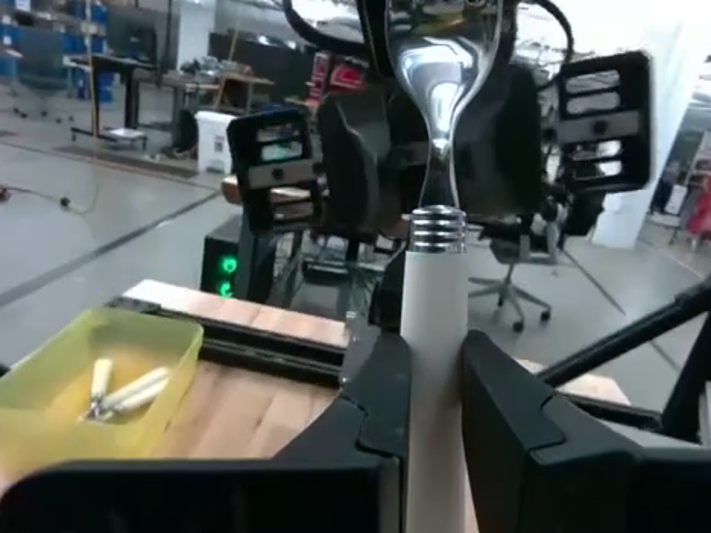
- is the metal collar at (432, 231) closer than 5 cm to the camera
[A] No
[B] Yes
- [A] No
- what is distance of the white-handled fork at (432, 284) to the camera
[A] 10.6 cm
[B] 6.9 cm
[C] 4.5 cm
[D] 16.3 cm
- [A] 10.6 cm
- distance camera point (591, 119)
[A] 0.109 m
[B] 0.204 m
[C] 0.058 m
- [B] 0.204 m
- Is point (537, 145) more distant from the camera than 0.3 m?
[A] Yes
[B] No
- [B] No
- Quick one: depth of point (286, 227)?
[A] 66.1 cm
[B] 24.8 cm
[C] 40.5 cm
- [B] 24.8 cm
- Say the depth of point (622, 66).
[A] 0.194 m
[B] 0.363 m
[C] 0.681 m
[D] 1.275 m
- [A] 0.194 m
